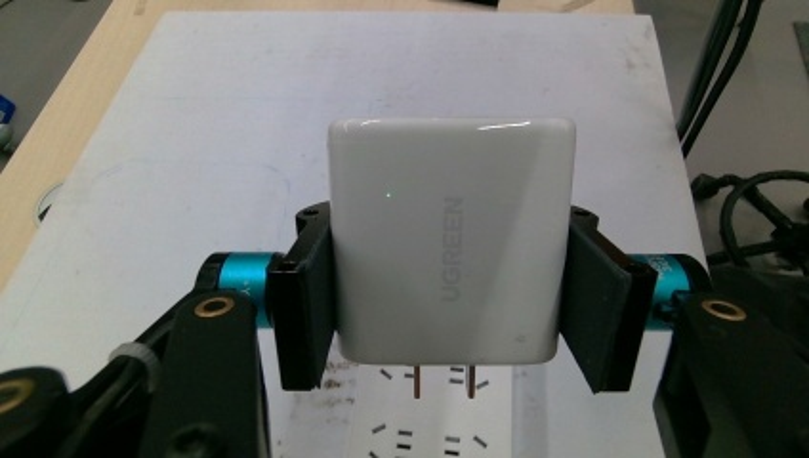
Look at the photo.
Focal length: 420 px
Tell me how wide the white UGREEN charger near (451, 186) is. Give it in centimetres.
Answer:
4.9 cm wide.
